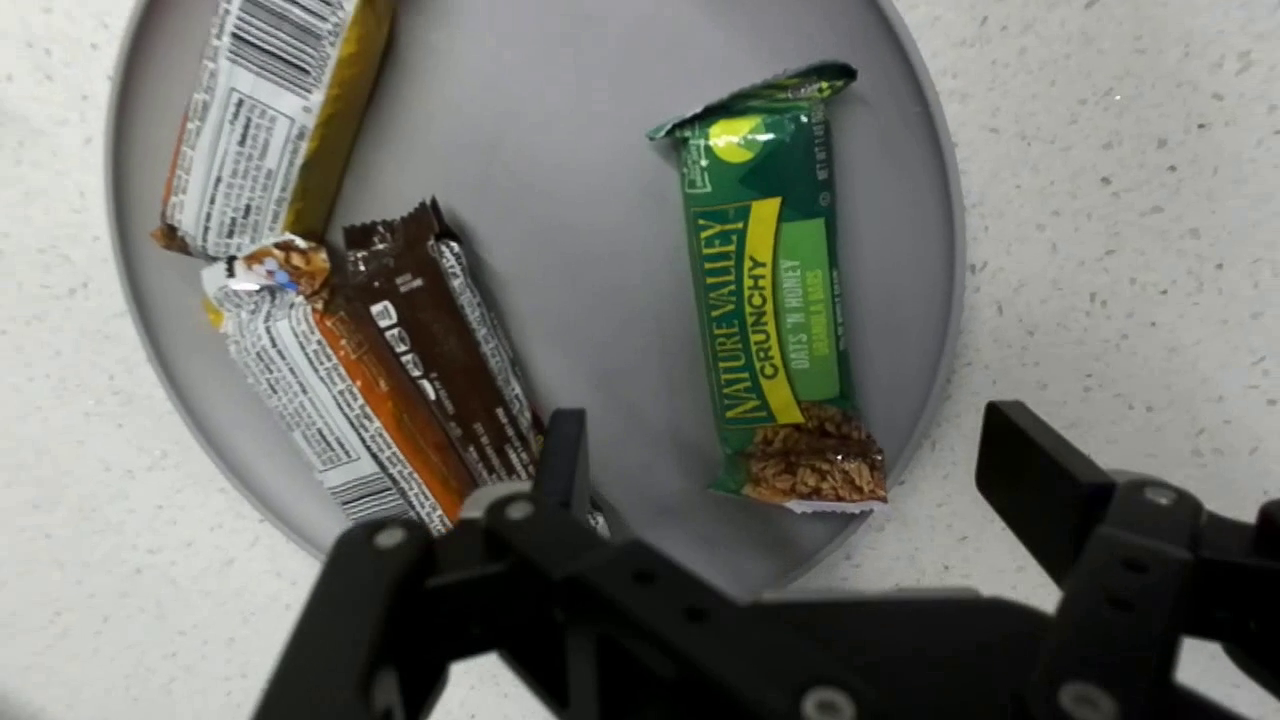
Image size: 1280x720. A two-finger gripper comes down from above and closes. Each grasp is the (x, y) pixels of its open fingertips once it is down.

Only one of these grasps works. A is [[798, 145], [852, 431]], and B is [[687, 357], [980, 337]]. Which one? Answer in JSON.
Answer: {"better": "B", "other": "too_narrow"}

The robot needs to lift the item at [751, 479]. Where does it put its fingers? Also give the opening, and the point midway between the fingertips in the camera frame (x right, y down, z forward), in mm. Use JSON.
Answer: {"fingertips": [[679, 321], [988, 271]], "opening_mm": 90, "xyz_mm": [54, -16, 217]}

